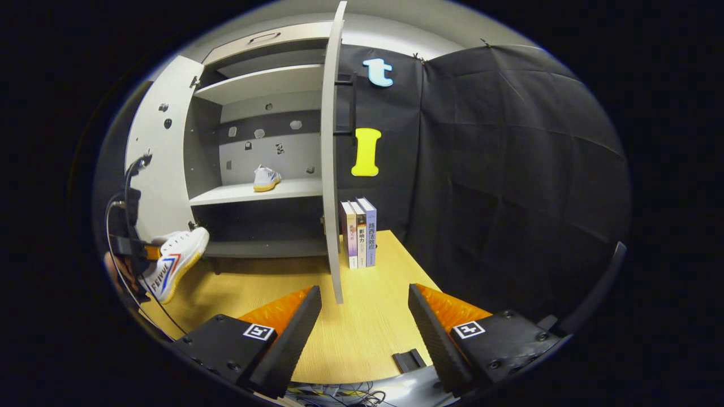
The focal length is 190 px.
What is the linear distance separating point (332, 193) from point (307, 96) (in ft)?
2.205

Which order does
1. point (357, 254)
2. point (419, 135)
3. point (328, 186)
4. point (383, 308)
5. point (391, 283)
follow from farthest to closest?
point (419, 135) > point (357, 254) > point (391, 283) > point (383, 308) > point (328, 186)

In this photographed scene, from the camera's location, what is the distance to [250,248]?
1.634ft

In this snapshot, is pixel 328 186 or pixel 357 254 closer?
pixel 328 186

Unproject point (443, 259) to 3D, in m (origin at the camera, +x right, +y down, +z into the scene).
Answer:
(0.471, 0.340, 0.930)

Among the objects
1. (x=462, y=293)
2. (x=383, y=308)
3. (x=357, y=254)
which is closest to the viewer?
(x=383, y=308)

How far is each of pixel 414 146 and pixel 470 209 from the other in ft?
1.766

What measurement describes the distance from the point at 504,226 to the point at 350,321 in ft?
2.362

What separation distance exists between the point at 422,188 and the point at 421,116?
53.2 centimetres

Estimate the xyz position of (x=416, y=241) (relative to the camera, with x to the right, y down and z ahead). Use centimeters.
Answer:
(35.5, 25.1, 112.7)

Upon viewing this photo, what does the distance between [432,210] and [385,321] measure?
77.8 cm

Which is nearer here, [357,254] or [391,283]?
[391,283]

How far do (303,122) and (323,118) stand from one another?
0.566m

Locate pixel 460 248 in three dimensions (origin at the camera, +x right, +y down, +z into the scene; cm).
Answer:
(51.3, 24.0, 82.1)

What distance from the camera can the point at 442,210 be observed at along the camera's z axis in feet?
3.065

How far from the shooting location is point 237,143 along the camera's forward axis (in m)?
0.598

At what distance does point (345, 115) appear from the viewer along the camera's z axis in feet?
2.659

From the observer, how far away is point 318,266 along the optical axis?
0.633 meters

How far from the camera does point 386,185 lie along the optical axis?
3.357 feet

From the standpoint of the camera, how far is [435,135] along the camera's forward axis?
910 millimetres

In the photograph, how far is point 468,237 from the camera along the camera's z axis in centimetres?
78.0

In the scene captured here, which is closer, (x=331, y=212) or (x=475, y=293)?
(x=331, y=212)

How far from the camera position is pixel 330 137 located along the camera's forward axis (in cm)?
21.0
